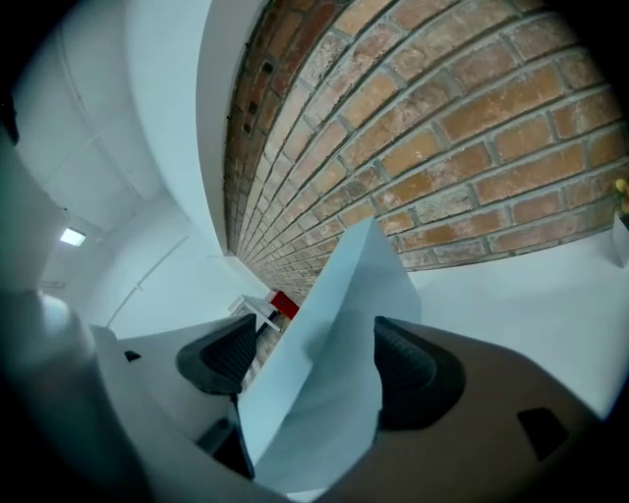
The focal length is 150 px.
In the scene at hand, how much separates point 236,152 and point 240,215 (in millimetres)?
484

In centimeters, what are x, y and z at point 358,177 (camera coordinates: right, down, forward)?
(9.3, -15.1, 29.7)

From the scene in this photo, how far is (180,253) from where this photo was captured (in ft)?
6.359

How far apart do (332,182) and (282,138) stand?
0.177 m

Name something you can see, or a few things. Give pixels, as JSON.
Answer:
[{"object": "blue sheet", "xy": [343, 333]}]

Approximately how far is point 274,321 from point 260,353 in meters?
0.607

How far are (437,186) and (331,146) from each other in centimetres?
22.3

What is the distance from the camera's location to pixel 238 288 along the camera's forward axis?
2289 millimetres

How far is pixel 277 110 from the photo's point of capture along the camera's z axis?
0.276 meters

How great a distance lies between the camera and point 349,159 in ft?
0.918

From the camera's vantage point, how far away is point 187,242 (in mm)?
2029

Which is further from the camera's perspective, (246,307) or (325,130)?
(246,307)

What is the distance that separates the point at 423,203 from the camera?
9.76 inches

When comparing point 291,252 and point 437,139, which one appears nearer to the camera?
point 437,139

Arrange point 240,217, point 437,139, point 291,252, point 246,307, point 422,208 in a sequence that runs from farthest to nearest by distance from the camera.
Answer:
point 246,307
point 240,217
point 291,252
point 422,208
point 437,139

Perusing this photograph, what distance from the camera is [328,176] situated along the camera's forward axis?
0.339 metres

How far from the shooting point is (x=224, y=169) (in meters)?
0.600

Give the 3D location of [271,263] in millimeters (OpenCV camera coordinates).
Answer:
(-358, 138, 1197)
